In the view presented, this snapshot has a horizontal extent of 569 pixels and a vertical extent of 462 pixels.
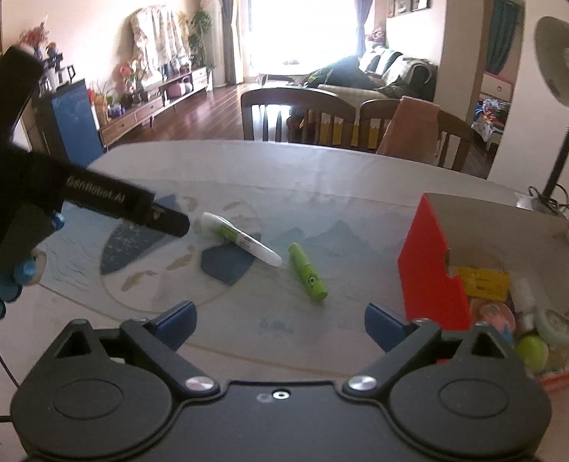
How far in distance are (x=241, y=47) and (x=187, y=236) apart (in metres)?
4.826

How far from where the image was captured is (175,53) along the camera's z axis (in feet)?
10.228

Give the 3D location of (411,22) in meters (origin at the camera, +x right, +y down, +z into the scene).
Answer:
(1.272, -2.115, 1.971)

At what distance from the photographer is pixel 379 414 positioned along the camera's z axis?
4.5 cm

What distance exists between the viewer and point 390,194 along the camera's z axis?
1.483 ft

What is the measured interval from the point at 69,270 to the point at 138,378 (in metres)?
0.395

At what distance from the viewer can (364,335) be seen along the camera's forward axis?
0.262 metres

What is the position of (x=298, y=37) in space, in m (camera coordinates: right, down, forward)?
(0.235, -3.191, 3.754)

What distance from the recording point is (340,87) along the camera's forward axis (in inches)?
65.93

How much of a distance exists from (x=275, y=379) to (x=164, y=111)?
151.49 inches

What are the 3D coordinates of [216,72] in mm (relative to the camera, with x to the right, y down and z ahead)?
(-1145, -2720, 4059)

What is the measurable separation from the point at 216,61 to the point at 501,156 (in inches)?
175.52

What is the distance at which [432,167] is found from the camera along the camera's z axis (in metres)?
0.538

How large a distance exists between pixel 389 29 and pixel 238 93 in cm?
254.2

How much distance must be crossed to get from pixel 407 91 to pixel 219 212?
1723 mm

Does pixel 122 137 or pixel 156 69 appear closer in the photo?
pixel 122 137

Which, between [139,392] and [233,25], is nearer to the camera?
[139,392]

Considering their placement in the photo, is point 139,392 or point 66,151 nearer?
point 139,392

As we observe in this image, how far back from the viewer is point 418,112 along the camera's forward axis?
840 millimetres

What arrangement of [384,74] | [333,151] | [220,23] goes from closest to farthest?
1. [333,151]
2. [384,74]
3. [220,23]

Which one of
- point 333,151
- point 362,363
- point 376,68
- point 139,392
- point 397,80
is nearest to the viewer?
point 139,392

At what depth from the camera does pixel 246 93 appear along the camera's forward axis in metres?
0.947

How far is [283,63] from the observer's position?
343.4 cm
